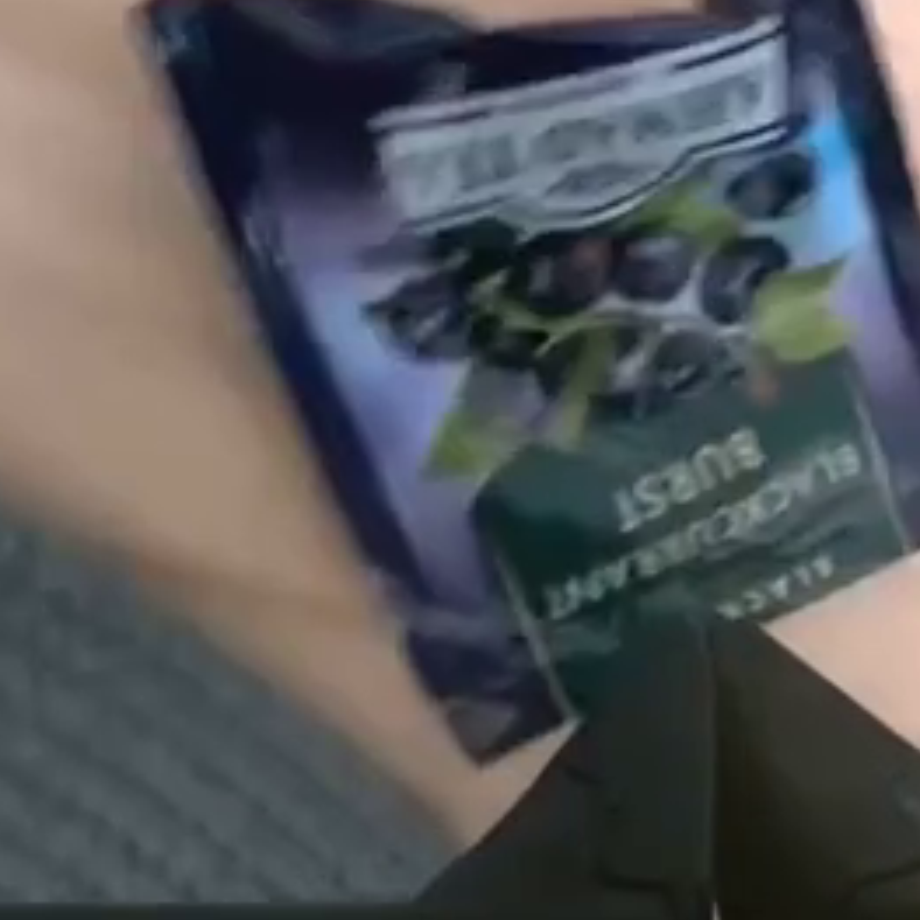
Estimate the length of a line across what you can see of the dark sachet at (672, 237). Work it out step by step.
Actual size ≈ 5.8 cm
Edge pixels: (290, 390), (901, 147)
Size in pixels = √((901 − 290)² + (390 − 147)²) = 658 px
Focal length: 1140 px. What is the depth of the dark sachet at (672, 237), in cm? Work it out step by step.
Depth = focal length × actual size / size in pixels = 1140 × 5.8 / 658 = 10.0 cm
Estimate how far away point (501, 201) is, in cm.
9.2
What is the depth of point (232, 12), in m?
0.082
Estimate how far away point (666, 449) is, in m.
0.106
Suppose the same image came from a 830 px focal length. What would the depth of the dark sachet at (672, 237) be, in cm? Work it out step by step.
Depth = focal length × actual size / size in pixels = 830 × 5.8 / 658 = 7.3 cm
